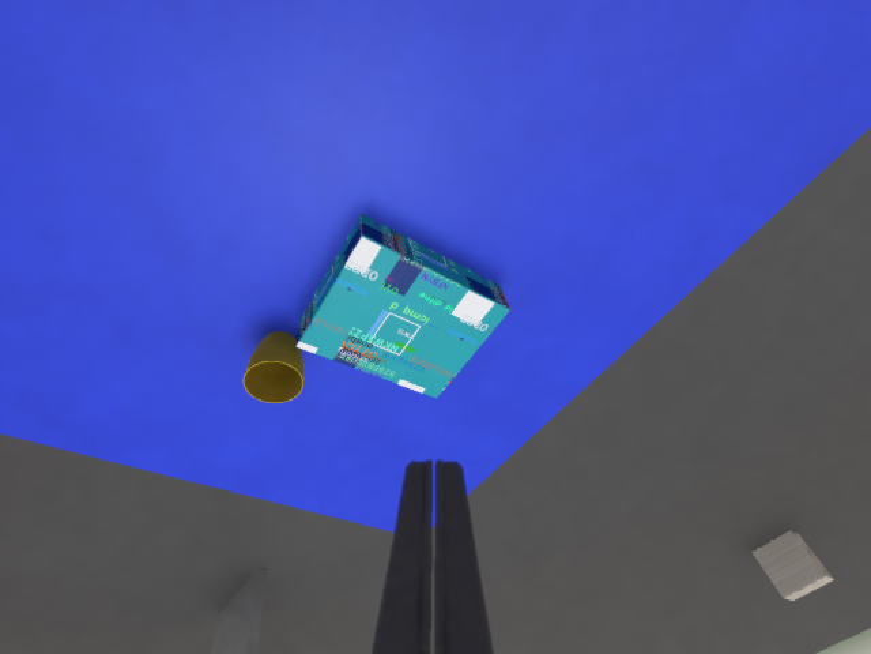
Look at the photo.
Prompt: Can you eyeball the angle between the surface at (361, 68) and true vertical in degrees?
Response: 90

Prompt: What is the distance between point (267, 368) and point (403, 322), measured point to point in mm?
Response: 142

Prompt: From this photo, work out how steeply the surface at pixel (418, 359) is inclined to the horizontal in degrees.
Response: 0

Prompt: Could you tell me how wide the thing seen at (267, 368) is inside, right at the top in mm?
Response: 47

